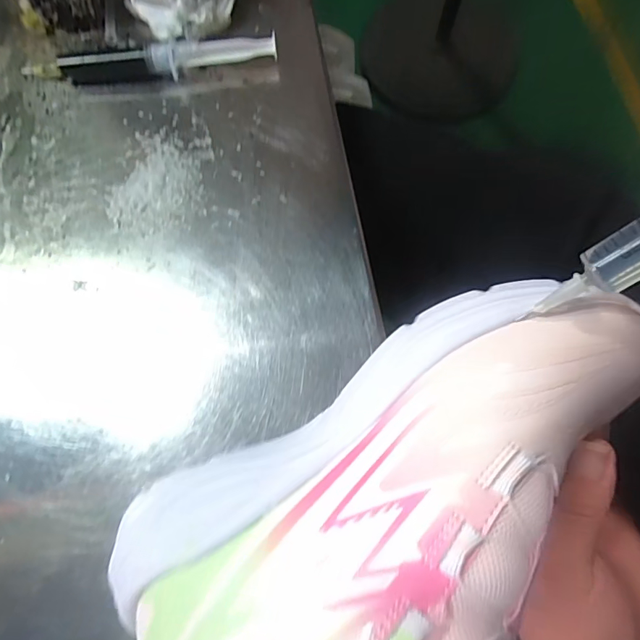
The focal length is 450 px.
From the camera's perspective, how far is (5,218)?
0.283 metres

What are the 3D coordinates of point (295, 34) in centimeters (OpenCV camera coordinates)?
(-1.8, -20.7, 32.6)

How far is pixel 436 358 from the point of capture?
170mm

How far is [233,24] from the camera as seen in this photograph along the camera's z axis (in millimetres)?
319

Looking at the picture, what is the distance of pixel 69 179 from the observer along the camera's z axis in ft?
0.947

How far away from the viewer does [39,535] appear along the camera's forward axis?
0.766ft

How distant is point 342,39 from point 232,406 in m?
0.858

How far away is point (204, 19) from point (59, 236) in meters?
0.170

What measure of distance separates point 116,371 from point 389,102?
1028 millimetres

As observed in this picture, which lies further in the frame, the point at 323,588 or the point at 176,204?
the point at 176,204

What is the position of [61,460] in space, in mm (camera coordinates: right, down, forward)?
(-141, 77, 245)

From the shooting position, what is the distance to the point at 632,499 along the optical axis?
22.0 cm

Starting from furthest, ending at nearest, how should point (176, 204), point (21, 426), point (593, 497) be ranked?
point (176, 204), point (21, 426), point (593, 497)

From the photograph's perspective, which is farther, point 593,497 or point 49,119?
point 49,119

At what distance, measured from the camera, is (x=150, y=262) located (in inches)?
10.80

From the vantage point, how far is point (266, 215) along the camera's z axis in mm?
285

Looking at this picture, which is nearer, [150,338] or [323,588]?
[323,588]

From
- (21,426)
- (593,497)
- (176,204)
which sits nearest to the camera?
(593,497)

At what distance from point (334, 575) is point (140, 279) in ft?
0.670

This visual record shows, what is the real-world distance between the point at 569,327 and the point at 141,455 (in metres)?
0.217

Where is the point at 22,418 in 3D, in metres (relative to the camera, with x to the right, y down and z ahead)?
(-0.166, 0.055, 0.250)

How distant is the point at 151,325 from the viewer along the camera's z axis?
0.877 feet

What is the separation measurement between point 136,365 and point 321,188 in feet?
0.516
